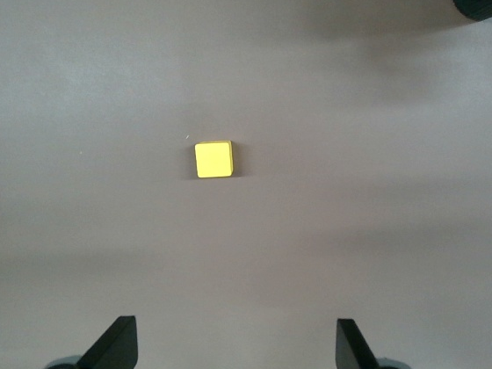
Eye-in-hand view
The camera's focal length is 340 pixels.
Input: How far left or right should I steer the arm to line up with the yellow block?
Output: Best guess: 0.056 metres left.
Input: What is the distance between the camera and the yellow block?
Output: About 0.496 metres.
